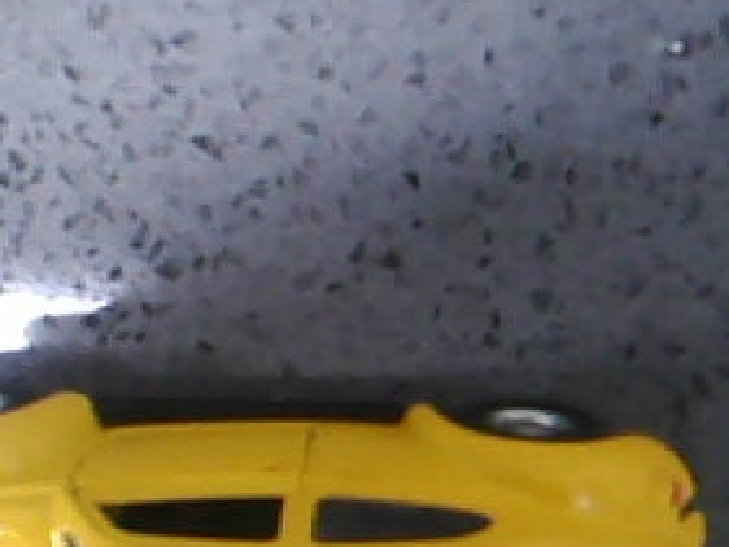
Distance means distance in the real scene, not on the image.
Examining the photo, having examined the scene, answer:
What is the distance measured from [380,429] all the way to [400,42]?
4.6 centimetres

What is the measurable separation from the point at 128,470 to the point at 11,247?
0.04 meters

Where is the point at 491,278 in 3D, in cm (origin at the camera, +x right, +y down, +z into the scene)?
(1.6, 0.1, 15.9)

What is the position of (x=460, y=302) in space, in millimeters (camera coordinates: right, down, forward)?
(12, 4, 160)

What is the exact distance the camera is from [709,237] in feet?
0.52

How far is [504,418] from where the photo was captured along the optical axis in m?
0.15

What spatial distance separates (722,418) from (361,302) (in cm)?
4.7

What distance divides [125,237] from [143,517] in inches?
1.57

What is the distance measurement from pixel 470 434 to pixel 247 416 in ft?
0.10

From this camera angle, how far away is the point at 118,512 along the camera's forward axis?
0.441ft

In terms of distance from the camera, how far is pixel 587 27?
0.15m

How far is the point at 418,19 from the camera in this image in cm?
15.4

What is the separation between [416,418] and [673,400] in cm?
3.4

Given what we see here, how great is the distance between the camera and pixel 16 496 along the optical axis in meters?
0.14

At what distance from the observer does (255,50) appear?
155 millimetres

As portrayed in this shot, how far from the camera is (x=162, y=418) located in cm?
16.2

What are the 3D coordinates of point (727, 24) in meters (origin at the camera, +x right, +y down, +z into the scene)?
(0.042, -0.029, 0.154)

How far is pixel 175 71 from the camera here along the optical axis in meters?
0.15
